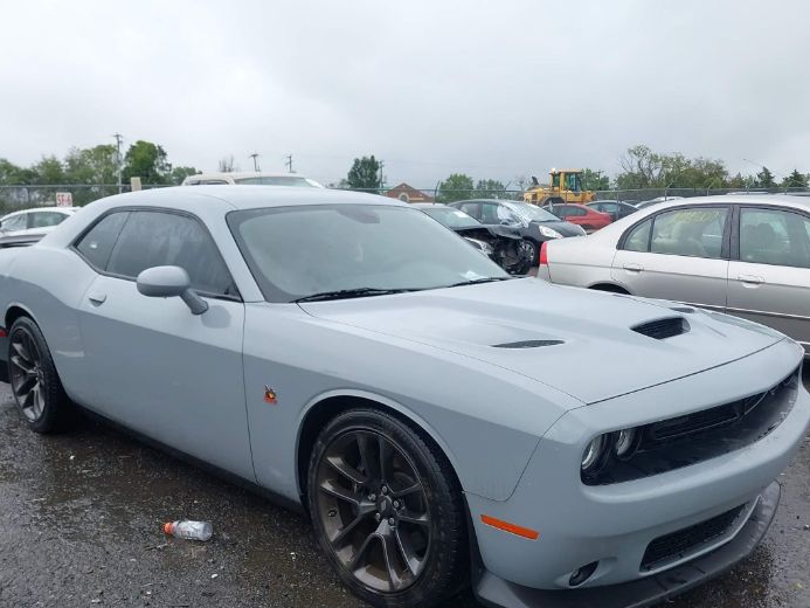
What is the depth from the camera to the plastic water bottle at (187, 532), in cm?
348.4
